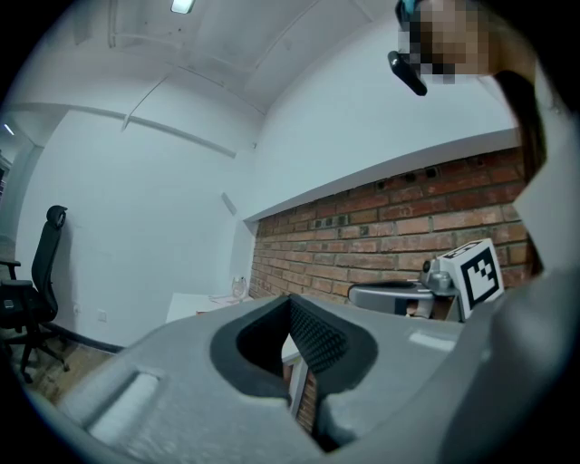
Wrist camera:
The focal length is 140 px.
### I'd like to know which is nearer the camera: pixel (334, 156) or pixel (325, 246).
pixel (334, 156)

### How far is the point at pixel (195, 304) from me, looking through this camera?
about 71.0 centimeters

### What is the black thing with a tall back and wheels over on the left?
An office chair

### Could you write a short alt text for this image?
Wide-angle view over a gripper in a room with white and brick walls.

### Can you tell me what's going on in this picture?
A fisheye view past a grey gripper with black pads shows a room with white walls, a brick section, an office chair and a person partly in view on the right.

